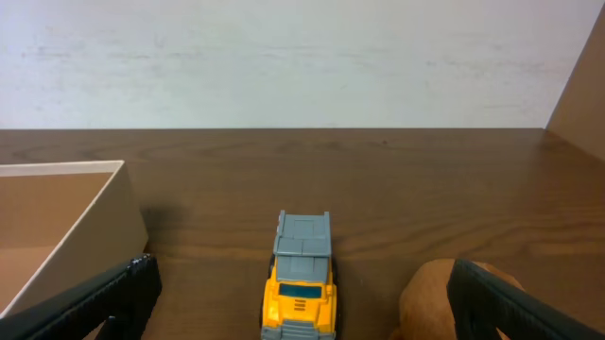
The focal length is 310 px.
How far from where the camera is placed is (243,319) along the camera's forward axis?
0.861 feet

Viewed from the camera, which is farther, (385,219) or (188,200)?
(188,200)

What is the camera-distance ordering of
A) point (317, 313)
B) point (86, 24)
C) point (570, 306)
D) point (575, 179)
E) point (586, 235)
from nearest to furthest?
1. point (317, 313)
2. point (570, 306)
3. point (586, 235)
4. point (575, 179)
5. point (86, 24)

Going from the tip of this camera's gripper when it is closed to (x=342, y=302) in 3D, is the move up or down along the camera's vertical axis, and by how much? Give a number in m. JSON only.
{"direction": "down", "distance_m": 0.087}

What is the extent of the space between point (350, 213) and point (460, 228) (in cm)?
13.2

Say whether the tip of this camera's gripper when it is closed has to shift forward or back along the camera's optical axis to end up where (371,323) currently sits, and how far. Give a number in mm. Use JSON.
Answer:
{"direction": "forward", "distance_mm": 167}

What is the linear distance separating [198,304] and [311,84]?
1.368 ft

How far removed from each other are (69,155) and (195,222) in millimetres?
304

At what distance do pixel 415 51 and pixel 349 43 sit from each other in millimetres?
120

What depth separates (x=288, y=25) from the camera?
513 mm

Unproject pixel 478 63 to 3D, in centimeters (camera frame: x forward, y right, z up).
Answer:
(55.6, 32.8, 19.2)

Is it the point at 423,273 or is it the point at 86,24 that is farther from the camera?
the point at 86,24

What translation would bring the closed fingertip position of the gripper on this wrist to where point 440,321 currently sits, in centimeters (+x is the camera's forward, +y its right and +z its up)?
(9.9, 9.0, -6.3)

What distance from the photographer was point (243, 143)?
55.3cm

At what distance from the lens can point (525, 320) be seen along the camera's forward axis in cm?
6.4

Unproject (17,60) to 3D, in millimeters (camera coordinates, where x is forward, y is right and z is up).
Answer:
(527, -489, 187)

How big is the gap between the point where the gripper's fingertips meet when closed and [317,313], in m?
0.146

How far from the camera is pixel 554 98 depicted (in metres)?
0.596

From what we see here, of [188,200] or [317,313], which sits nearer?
[317,313]

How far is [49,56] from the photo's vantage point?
20.68 inches

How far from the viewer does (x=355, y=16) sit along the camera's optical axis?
508mm

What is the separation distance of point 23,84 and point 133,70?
0.674ft

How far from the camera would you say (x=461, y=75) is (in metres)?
0.565

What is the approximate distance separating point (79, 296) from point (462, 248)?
35.9 centimetres

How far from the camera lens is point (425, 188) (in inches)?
17.21

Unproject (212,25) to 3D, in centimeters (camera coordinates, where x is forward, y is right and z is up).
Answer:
(50.9, -14.6, 23.8)

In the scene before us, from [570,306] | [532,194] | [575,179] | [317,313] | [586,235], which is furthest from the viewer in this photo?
[575,179]
